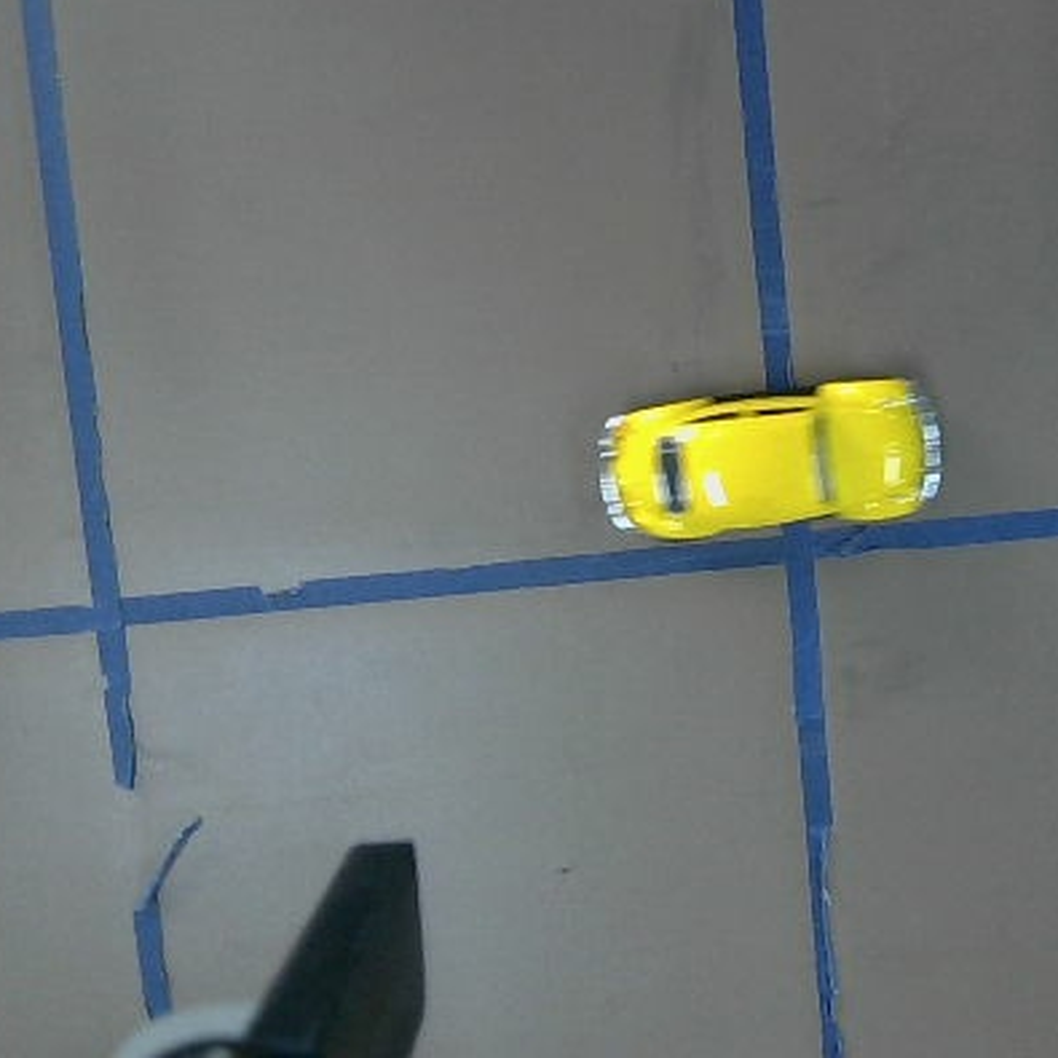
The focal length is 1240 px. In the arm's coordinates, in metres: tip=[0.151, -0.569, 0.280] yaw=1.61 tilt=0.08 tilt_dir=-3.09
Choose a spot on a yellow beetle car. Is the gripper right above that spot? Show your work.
Yellow beetle car: at (705, 467)
Spot straight below the gripper: (735, 570)
Error right in the image ≈ -0.011 m
Error up in the image ≈ 0.038 m
Image right, in the arm's axes = (cos(yaw), sin(yaw)) = (cos(1.61), sin(1.61)) = (-0.039, 0.999)
Image up, in the arm's axes = (-sin(yaw), cos(yaw)) = (-0.999, -0.039)
Move = error right × image right + error up × image up = -0.011 × (-0.039, 0.999) + 0.038 × (-0.999, -0.039) = (-0.038, -0.012) m
Target = tip + move = (0.151, -0.569) + (-0.038, -0.012) = (0.113, -0.581) m
Length of the move = √((-0.038)² + (-0.012)²) = 0.040 m
Lined up (within 0.02 m)? 0.040 ≥ 0.02, so no
